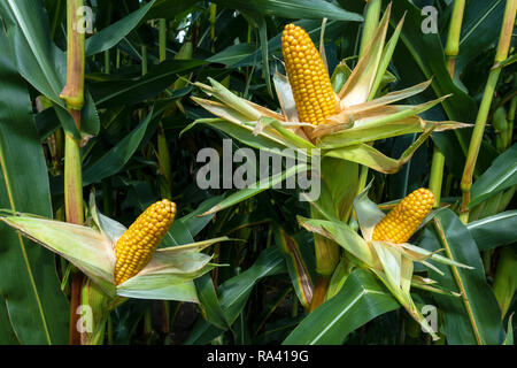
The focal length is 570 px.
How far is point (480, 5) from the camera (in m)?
0.84
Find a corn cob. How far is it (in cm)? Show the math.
Pixel: (307, 76)
Edge pixels: (291, 23), (322, 123)
Size in pixels = √((322 - 291)² + (123 - 23)²) = 105 px
Physical size ≈ 12.1 cm
Depth = focal length × physical size / size in pixels = 570 × 12.1 / 105 = 65.7 cm
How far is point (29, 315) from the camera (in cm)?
74.8
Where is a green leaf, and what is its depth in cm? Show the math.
Pixel: (464, 282)
Edge pixels: (441, 211), (480, 343)
Size in pixels = √((480 - 441)² + (343 - 211)²) = 138 px
Physical size ≈ 18.1 cm
Depth = focal length × physical size / size in pixels = 570 × 18.1 / 138 = 74.8 cm
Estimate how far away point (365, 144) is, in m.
0.69
